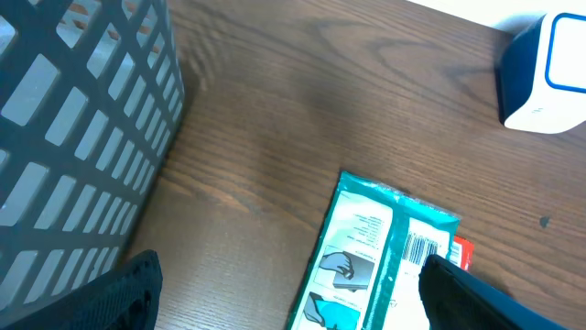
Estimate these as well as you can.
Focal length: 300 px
Input: From the gripper's fingertips, what is the position of the barcode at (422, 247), in cm? Axes: x right, y down, z forward.
Output: (13.3, 5.1, 21.2)
Input: camera frame (x right, y down, z forward): where is the packet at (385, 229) relative to the fingertip point, in cm?
Output: (9.5, 3.2, 21.2)
